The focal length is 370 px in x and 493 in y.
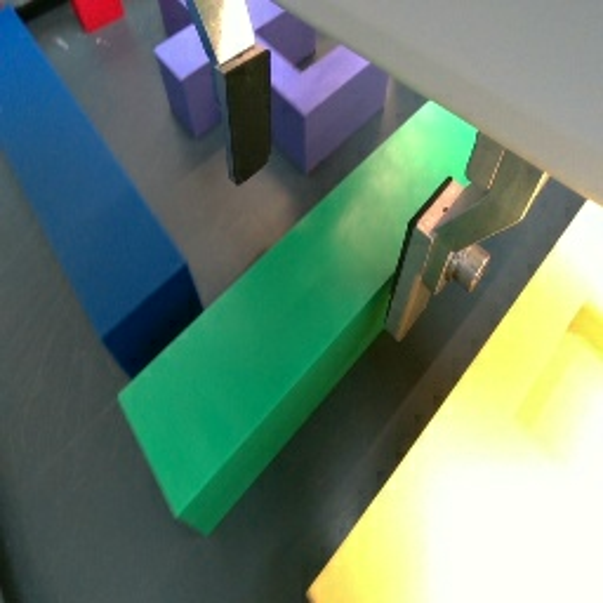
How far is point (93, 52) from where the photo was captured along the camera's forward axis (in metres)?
0.263

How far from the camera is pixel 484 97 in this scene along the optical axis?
55 millimetres

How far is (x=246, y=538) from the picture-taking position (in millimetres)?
134

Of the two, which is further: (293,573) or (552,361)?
(293,573)

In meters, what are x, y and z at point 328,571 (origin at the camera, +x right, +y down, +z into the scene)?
(0.008, 0.045, 0.082)

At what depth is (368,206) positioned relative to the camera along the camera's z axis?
0.148m

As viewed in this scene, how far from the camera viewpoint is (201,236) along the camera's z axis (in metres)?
0.192

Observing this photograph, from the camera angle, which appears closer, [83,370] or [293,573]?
[293,573]

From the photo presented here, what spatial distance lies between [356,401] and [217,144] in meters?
0.141

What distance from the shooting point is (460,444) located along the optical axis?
0.302ft

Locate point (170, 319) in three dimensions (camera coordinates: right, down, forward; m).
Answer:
(-0.050, 0.005, 0.150)

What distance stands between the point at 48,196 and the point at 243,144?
0.289ft

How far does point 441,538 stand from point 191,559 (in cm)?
9.0

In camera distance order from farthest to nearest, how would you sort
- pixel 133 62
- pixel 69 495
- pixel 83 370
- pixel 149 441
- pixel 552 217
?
pixel 133 62
pixel 552 217
pixel 83 370
pixel 69 495
pixel 149 441

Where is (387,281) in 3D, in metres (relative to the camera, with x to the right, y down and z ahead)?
(0.034, -0.006, 0.134)

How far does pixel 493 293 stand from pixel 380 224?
6.9 cm

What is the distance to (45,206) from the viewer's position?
0.504 feet

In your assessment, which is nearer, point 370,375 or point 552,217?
point 370,375

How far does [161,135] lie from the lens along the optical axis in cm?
22.5

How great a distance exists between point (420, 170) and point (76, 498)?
17.0cm

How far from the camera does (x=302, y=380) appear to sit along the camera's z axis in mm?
123

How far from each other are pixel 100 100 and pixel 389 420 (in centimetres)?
23.4

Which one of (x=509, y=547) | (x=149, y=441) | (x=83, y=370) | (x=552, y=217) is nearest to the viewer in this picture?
(x=509, y=547)
